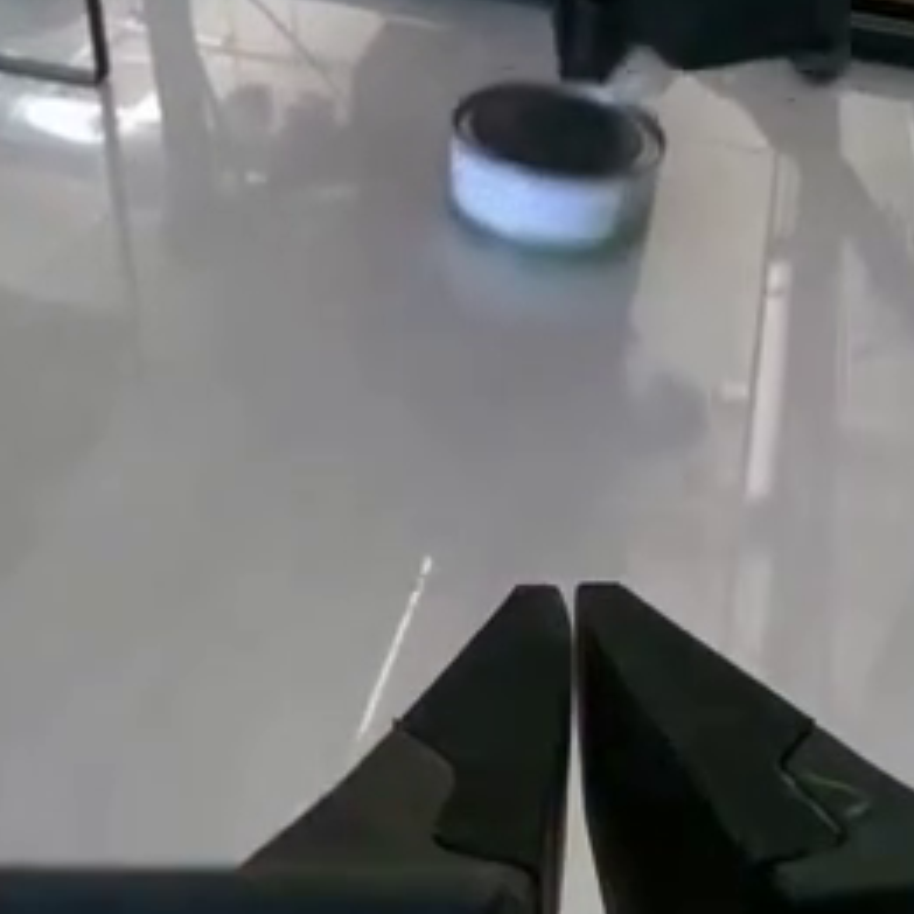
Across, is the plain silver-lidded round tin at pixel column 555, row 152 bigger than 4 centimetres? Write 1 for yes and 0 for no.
1
